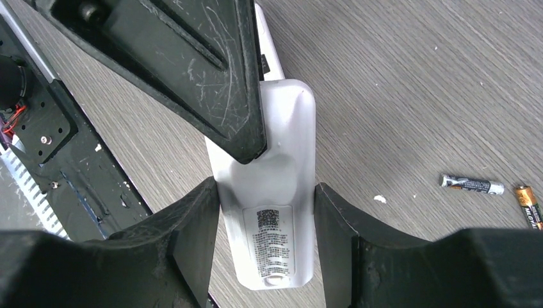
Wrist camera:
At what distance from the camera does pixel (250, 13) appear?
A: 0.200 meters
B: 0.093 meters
B: 0.093 meters
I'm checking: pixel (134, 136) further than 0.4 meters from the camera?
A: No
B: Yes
A: No
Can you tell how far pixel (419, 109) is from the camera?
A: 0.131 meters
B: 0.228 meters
B: 0.228 meters
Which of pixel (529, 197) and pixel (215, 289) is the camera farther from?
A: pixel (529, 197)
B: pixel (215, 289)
B: pixel (215, 289)
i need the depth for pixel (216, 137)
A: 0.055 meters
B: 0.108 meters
B: 0.108 meters
